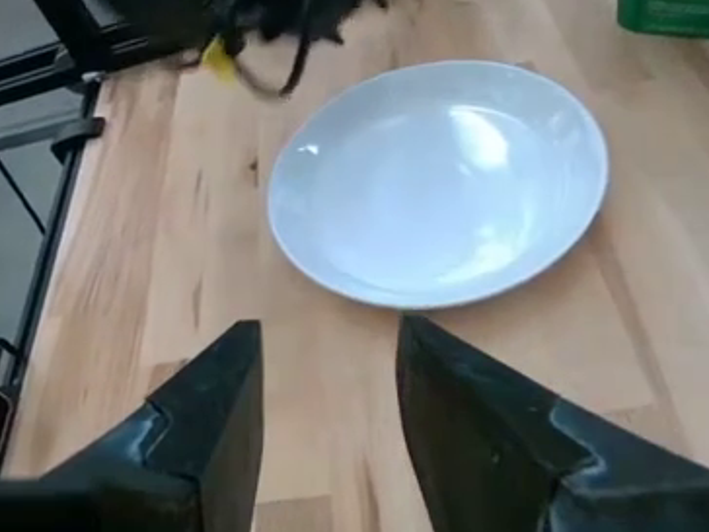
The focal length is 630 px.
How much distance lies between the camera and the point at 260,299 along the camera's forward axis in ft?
1.45

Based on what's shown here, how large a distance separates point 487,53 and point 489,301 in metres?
0.25

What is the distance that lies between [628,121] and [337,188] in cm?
20.9

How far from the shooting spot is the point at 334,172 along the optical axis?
19.28 inches

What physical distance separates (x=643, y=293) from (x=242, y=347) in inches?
13.67

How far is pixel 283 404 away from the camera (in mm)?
389

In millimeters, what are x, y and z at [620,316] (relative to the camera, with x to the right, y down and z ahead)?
(149, 28, 382)

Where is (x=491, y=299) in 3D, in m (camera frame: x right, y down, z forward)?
(0.083, 0.020, 0.405)

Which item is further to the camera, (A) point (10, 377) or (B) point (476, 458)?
(A) point (10, 377)

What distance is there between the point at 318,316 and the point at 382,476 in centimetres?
11.5

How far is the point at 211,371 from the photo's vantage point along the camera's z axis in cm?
8.2

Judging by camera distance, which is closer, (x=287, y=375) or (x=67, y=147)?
(x=287, y=375)

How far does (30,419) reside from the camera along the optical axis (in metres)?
0.42

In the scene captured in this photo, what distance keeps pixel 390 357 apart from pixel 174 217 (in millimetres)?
230

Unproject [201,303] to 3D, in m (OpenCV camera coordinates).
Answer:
(-0.112, 0.027, 0.452)

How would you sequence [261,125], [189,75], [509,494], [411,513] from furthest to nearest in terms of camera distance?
[189,75]
[261,125]
[411,513]
[509,494]

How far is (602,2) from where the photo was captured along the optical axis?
552 mm

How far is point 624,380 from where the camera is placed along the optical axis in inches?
14.12

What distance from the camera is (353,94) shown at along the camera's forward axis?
20.18 inches

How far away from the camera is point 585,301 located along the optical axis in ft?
1.29

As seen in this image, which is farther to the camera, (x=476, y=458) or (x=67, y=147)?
(x=67, y=147)

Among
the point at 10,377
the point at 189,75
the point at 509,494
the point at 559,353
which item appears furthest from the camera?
the point at 189,75

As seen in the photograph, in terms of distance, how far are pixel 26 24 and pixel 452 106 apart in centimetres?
239.6
